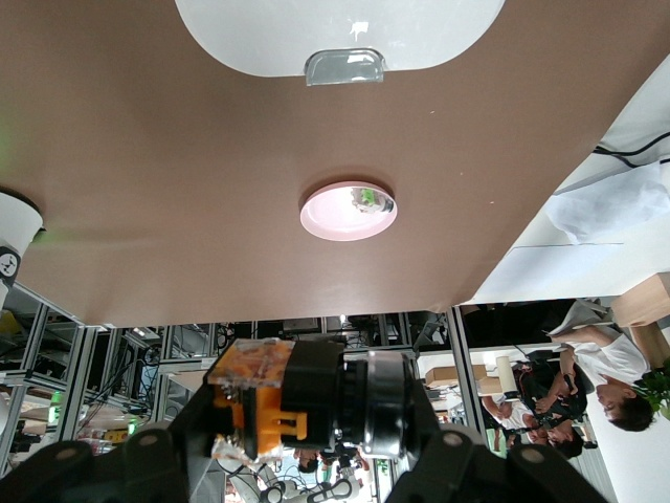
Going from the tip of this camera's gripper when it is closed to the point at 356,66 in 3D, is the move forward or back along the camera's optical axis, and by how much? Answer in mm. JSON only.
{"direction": "forward", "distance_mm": 159}

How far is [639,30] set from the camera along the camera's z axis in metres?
0.481

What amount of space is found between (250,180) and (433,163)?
30.7 centimetres

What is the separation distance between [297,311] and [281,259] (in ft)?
1.162

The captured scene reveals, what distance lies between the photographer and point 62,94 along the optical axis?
0.504 metres

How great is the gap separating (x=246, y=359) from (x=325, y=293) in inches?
39.74

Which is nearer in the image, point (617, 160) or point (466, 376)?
point (617, 160)

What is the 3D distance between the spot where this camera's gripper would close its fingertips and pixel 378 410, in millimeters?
46

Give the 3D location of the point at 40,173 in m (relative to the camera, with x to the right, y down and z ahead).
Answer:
(-0.465, -0.129, 0.627)

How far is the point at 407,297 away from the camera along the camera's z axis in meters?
1.205

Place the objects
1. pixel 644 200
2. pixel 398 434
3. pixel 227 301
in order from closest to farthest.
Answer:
pixel 398 434 → pixel 644 200 → pixel 227 301

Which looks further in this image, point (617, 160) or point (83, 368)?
point (83, 368)

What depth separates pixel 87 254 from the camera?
0.860 meters

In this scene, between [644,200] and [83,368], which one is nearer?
[644,200]

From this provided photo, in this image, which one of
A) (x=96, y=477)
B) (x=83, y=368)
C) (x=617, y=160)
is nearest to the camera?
(x=96, y=477)

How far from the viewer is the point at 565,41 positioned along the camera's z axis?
1.594 feet

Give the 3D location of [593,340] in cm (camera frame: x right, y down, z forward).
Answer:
(131.0, 43.2, 207.0)

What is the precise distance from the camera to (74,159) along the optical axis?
1.991 feet

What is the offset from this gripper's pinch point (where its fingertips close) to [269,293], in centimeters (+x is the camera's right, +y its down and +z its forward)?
(-17.9, 4.2, 95.6)

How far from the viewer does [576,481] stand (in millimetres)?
94

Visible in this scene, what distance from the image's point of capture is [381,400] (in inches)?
5.04

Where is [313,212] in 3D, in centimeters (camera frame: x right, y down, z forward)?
(-4.6, -8.2, 76.1)

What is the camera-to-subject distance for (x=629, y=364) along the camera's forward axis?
6.627 feet

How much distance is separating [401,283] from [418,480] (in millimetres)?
1037

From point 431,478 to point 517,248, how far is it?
101.8 centimetres

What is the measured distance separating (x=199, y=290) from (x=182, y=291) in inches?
1.75

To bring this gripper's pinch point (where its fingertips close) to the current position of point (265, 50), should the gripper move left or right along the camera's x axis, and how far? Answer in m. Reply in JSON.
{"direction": "left", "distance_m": 0.045}
